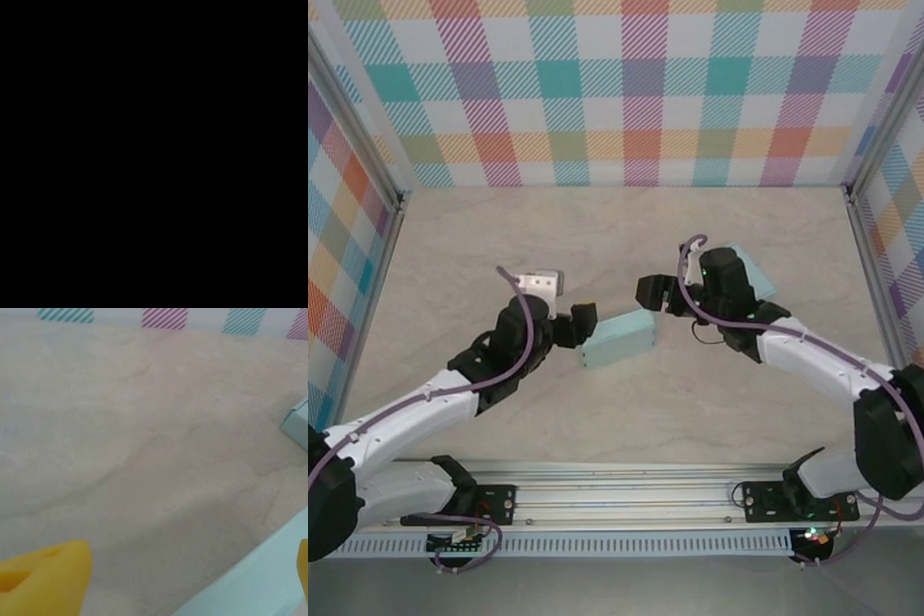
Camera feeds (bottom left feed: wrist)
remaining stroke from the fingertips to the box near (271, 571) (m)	0.056
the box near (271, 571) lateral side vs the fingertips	right
